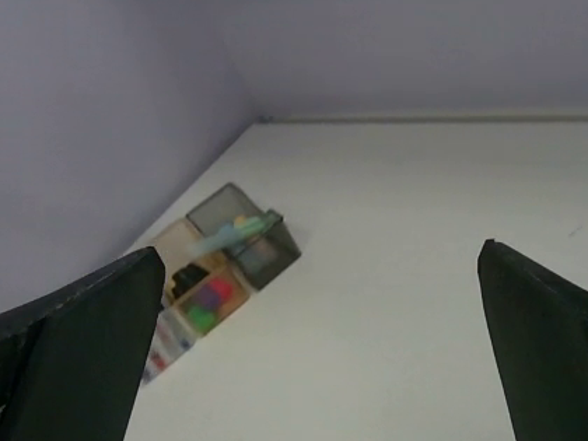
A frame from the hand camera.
Of the spot at (280, 200) and the spot at (198, 377), the shallower in depth is the spot at (198, 377).
The containers seen at (255, 249) sits 65.2 centimeters from the camera.
Measured point to point, the containers seen at (255, 249) and the spot at (436, 42) are 38.0 centimeters apart.
